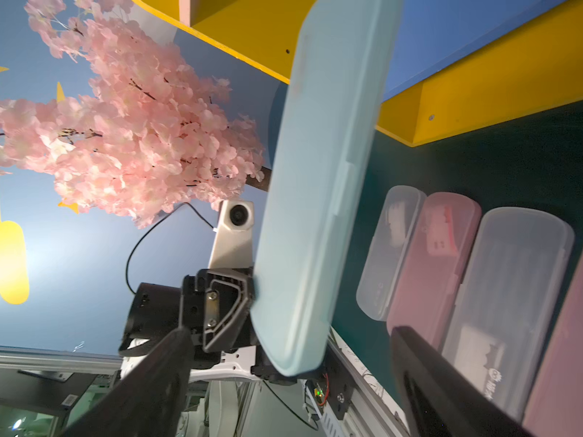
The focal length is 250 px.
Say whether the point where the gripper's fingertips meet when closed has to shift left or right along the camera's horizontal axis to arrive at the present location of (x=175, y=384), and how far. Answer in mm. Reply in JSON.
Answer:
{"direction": "left", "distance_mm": 41}

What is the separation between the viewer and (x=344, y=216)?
12.0 cm

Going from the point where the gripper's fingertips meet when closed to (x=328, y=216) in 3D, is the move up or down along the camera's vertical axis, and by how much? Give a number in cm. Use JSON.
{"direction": "up", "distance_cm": 4.6}

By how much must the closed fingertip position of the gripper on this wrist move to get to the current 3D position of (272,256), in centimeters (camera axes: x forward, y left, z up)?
(7.2, 1.1, 2.1)

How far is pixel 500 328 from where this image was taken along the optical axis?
267 millimetres

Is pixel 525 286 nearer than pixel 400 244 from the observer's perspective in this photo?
Yes

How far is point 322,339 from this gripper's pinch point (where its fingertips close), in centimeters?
4.4

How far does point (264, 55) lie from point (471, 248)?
0.356 m

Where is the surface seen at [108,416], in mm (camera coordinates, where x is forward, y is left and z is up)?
(62, 45, -45)

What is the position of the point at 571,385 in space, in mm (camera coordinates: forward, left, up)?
(217, -231, -128)

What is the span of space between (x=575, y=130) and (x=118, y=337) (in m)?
0.979

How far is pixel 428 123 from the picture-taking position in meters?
0.416

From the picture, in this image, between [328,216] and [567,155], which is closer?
[328,216]

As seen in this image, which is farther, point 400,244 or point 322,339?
point 400,244

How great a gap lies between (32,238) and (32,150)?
39.9 cm

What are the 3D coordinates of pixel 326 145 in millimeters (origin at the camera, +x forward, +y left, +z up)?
(124, -18, 35)

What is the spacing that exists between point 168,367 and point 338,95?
12.9 cm

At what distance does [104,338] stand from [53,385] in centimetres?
13.8

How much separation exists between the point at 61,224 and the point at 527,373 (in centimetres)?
88.3

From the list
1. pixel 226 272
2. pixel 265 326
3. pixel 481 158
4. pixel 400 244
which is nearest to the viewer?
pixel 265 326

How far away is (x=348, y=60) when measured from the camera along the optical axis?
0.385 ft

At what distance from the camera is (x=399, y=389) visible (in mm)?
94

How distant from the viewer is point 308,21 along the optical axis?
161 millimetres

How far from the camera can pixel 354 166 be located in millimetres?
116

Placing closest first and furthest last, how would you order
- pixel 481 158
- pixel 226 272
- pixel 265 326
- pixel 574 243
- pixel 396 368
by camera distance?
1. pixel 396 368
2. pixel 265 326
3. pixel 226 272
4. pixel 574 243
5. pixel 481 158

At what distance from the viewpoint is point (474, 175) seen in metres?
0.342

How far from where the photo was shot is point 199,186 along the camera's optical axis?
48.0 cm
